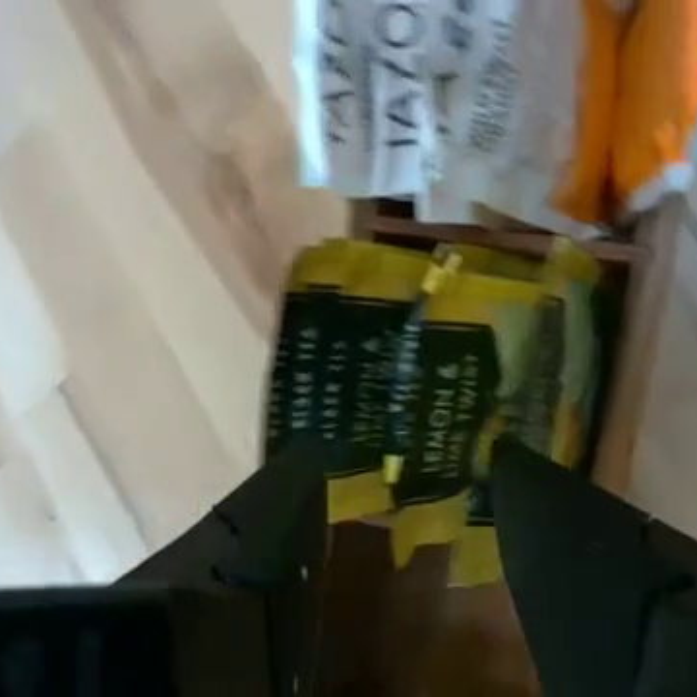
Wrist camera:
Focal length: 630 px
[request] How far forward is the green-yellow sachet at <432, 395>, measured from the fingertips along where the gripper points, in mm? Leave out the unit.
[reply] 22
